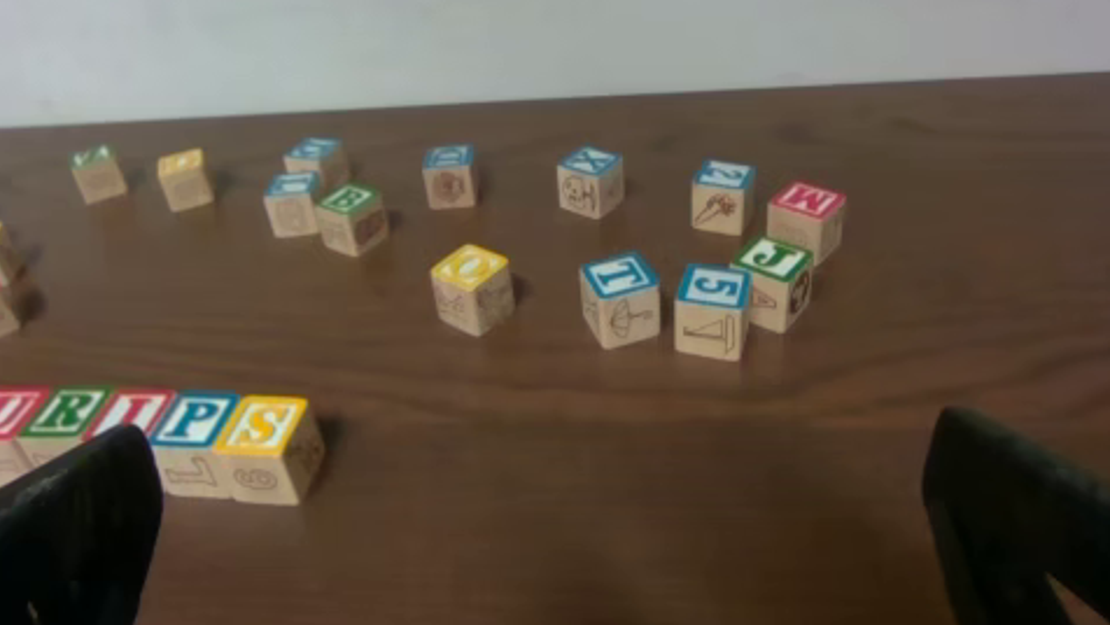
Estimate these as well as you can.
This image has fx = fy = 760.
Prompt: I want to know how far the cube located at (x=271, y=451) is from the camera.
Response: 287 mm

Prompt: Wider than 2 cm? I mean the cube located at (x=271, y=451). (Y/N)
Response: Y

